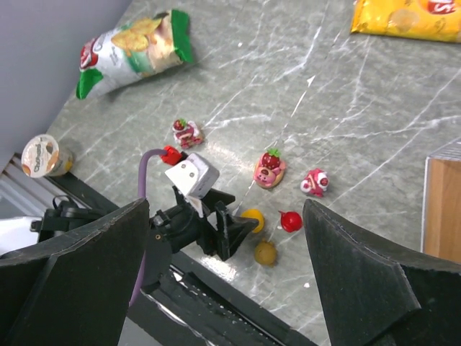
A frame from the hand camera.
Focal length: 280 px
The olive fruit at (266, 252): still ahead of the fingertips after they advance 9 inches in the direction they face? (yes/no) No.
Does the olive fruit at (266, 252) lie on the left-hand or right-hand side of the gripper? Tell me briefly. Right.
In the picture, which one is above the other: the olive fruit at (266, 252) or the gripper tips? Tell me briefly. The gripper tips appear above the olive fruit at (266, 252) in the picture.
